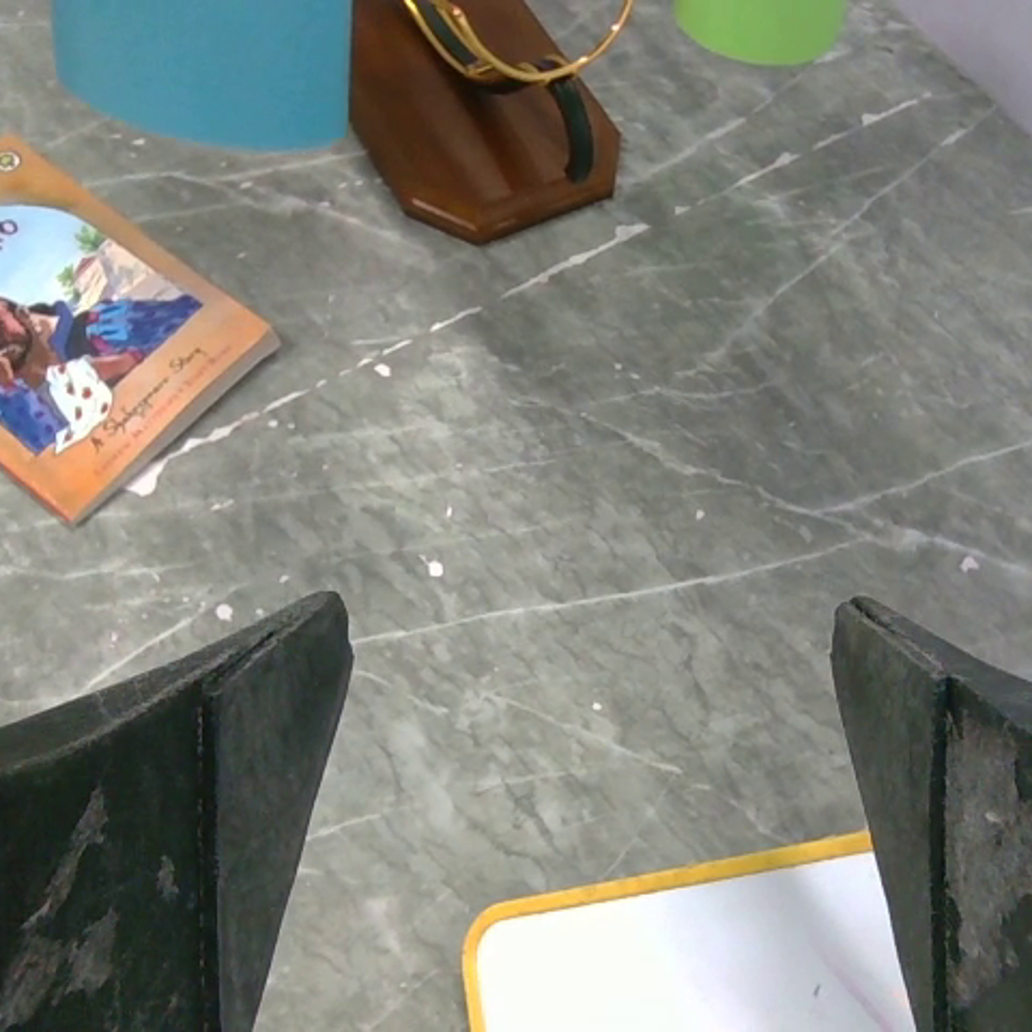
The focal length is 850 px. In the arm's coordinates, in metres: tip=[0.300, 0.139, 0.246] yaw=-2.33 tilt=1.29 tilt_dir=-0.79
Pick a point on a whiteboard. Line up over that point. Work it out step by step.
Whiteboard: at (766, 940)
Where the gripper would land: (552, 766)
Error right in the image ≈ 0.066 m
Error up in the image ≈ -0.063 m
Image right, in the arm's axes = (cos(yaw), sin(yaw)) = (cos(-2.33), sin(-2.33)) = (-0.688, -0.725)
Image up, in the arm's axes = (-sin(yaw), cos(yaw)) = (0.725, -0.688)
Move = error right × image right + error up × image up = 0.066 × (-0.688, -0.725) + (-0.063) × (0.725, -0.688) = (-0.091, -0.005) m
Goal = tip + move = (0.300, 0.139) + (-0.091, -0.005) = (0.209, 0.134) m
Length of the move = √((-0.091)² + (-0.005)²) = 0.091 m
Lined up before moving (within 0.02 m)? 0.091 ≥ 0.02, so no
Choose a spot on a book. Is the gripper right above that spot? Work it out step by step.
Book: at (74, 345)
Where the gripper would land: (552, 766)
Error right in the image ≈ -0.242 m
Error up in the image ≈ 0.192 m
Image right, in the arm's axes = (cos(yaw), sin(yaw)) = (cos(-2.33), sin(-2.33)) = (-0.688, -0.725)
Image up, in the arm's axes = (-sin(yaw), cos(yaw)) = (0.725, -0.688)
Move = error right × image right + error up × image up = -0.242 × (-0.688, -0.725) + 0.192 × (0.725, -0.688) = (0.306, 0.043) m
Goal = tip + move = (0.300, 0.139) + (0.306, 0.043) = (0.606, 0.182) m
Length of the move = √(0.306² + 0.043²) = 0.309 m
Lined up (within 0.02 m)? 0.309 ≥ 0.02, so no
